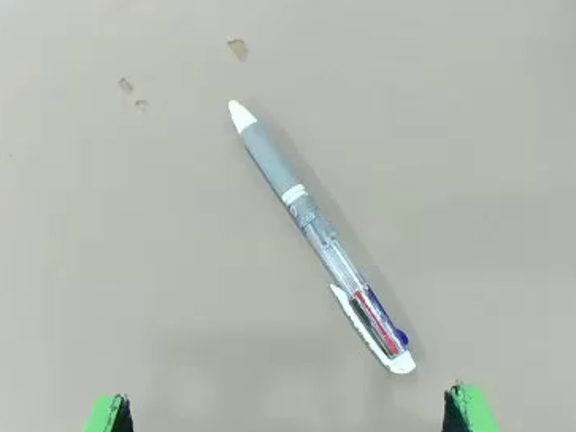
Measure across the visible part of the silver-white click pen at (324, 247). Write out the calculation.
Actual span ~ 14.0 cm
Edges: (229, 104), (407, 372)
Span in pixels = sqrt((407 - 229)**2 + (372 - 104)**2) = 322 px
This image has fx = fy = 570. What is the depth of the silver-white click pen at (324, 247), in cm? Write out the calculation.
Depth = focal length * actual span / span in pixels = 570 * 14.0 / 322 = 24.8 cm
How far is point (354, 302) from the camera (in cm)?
23.5
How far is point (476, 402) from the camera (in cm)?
13.3
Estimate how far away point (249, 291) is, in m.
0.25
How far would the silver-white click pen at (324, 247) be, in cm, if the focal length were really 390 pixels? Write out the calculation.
Depth = focal length * actual span / span in pixels = 390 * 14.0 / 322 = 17.0 cm
